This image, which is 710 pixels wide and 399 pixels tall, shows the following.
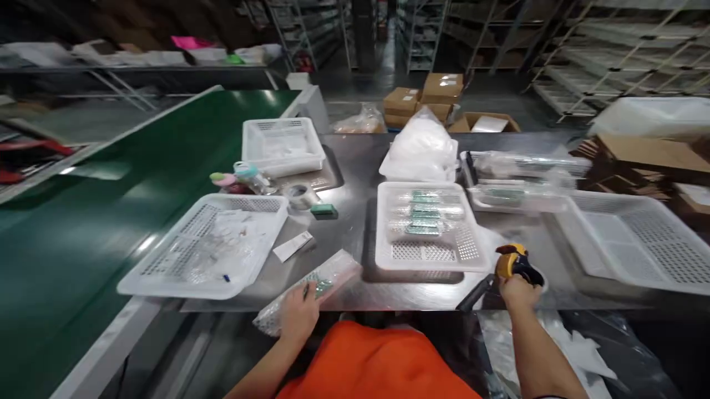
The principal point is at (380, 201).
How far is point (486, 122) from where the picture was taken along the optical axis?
163.6 centimetres

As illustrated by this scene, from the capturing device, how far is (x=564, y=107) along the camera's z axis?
89.82 inches

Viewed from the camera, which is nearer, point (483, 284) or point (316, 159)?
point (483, 284)

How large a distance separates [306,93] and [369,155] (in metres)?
1.012

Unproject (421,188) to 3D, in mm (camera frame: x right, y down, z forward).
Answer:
(153, -64, 663)

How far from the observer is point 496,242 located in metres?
0.643

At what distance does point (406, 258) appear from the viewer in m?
0.585

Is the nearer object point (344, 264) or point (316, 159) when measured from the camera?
point (344, 264)

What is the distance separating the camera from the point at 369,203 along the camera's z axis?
0.745 meters

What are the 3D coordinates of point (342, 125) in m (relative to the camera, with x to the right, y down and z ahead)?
(-0.360, -0.933, 1.637)

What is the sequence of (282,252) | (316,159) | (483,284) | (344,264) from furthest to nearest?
(316,159)
(282,252)
(483,284)
(344,264)

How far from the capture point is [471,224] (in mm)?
567

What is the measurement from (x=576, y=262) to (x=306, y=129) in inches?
55.94

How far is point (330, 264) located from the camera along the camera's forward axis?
47.8cm

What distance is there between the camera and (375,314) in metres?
1.117

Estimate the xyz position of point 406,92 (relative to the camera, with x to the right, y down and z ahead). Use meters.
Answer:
(0.278, -1.609, 1.955)

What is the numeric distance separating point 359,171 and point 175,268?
0.810 metres

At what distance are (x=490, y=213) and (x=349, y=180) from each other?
66.8 centimetres

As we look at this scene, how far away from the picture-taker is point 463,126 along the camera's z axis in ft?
5.662

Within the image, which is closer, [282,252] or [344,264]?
[344,264]

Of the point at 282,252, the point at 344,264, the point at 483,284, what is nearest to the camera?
the point at 344,264

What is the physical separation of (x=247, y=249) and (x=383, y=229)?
0.473 meters

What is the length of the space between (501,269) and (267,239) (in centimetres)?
76.4
